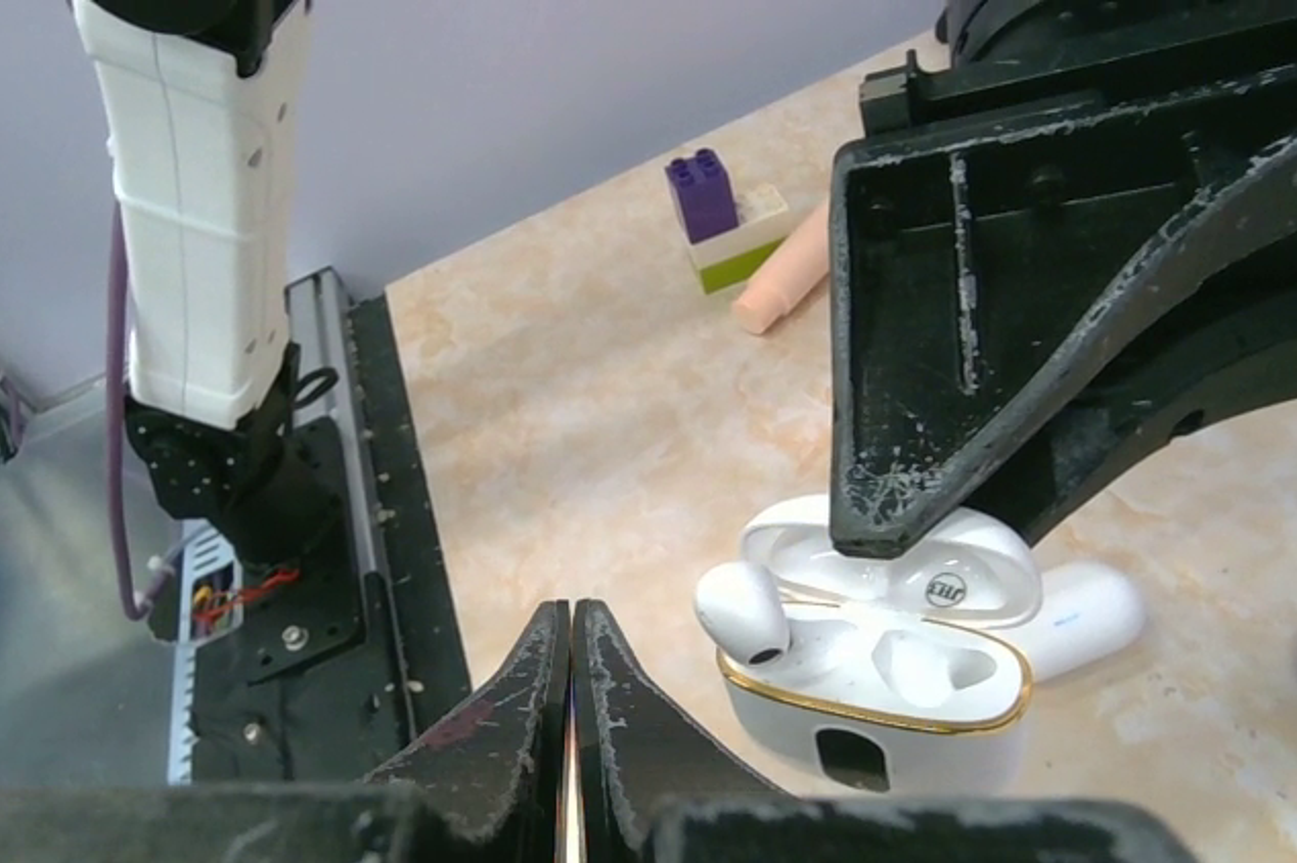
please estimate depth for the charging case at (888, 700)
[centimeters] The depth is 14.4 cm.
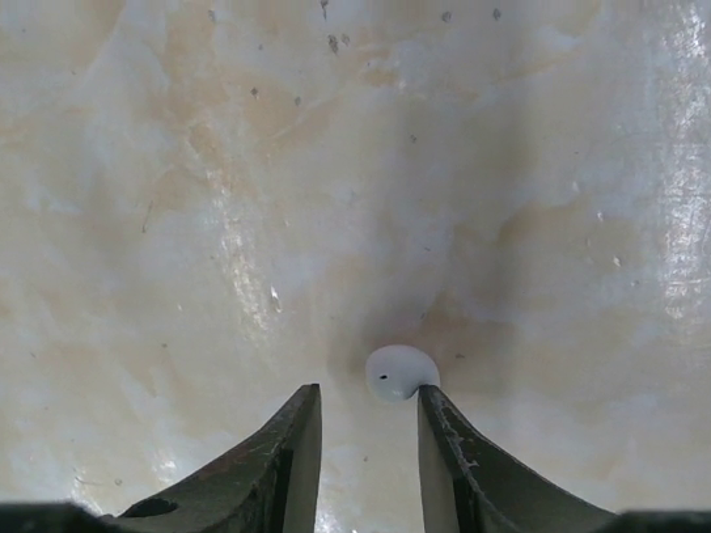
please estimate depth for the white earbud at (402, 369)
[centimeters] The depth is 15.4 cm.
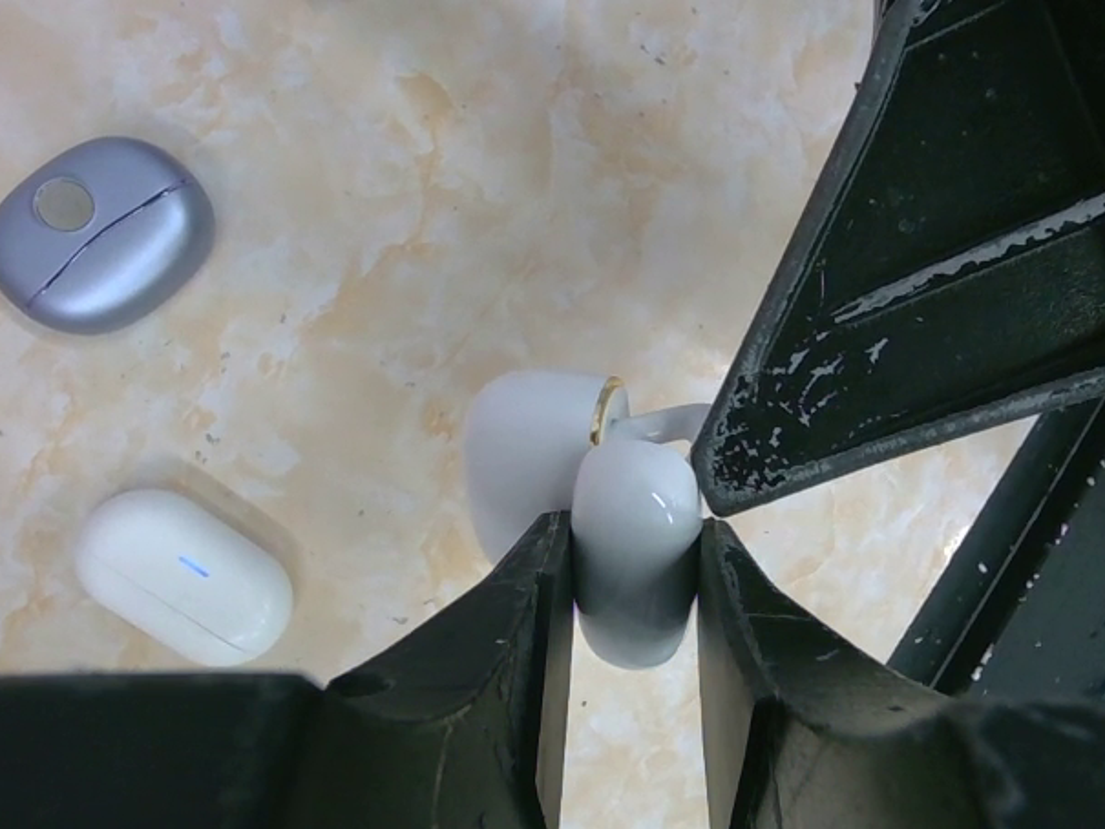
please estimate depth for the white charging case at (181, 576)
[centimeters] The depth is 24.0 cm.
